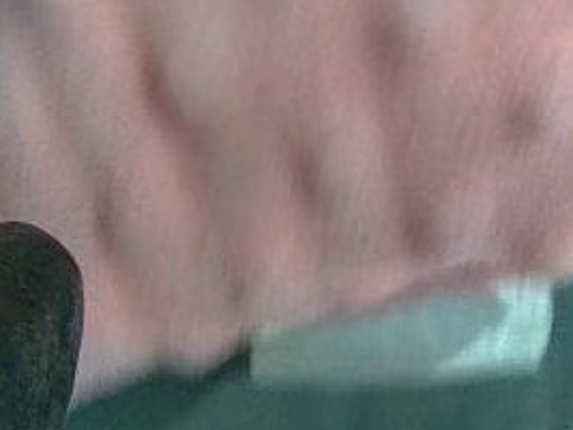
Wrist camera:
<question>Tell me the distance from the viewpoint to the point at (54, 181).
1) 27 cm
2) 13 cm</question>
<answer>2</answer>
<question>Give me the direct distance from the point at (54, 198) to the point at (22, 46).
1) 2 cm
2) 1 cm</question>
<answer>1</answer>
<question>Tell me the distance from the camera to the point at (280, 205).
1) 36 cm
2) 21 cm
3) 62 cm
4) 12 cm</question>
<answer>4</answer>
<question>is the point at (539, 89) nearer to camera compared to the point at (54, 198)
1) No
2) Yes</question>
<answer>2</answer>
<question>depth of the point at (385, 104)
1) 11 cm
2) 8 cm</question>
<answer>1</answer>
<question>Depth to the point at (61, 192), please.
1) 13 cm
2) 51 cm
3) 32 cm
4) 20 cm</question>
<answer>1</answer>
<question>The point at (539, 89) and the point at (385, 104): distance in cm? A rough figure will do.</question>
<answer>2 cm</answer>
